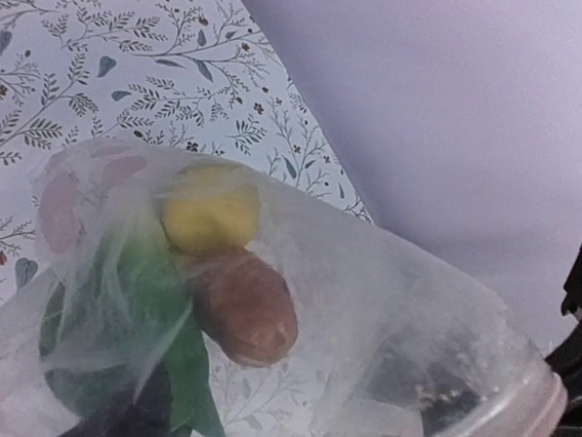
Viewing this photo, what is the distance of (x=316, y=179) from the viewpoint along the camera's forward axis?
1.630 feet

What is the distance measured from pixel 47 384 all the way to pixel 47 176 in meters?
0.173

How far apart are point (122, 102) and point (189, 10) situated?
0.189 metres

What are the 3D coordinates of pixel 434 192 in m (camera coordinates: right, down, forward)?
(0.239, -0.043, 0.545)

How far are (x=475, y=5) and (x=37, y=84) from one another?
530mm

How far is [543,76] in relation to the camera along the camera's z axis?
14.29 inches

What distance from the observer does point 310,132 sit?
0.514 metres

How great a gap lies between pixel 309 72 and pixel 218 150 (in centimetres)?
24.9

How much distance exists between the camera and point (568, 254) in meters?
0.461

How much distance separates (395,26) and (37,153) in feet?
1.568

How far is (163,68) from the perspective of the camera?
0.362 metres

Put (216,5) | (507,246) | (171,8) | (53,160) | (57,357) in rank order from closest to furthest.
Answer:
(57,357), (53,160), (171,8), (216,5), (507,246)

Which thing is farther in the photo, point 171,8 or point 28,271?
point 171,8

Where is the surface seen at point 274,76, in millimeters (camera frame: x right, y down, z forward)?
(-26, -212, 492)

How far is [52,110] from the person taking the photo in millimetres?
265

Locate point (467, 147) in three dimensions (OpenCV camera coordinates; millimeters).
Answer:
(270, -107, 479)

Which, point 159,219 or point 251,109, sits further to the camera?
point 251,109

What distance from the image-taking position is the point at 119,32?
1.075ft

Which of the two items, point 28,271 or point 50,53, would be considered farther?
point 50,53

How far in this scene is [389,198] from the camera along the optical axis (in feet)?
1.953

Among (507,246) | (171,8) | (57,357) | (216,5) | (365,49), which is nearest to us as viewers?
(57,357)

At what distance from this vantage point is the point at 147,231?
0.255 meters

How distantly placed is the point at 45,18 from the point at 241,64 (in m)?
0.268
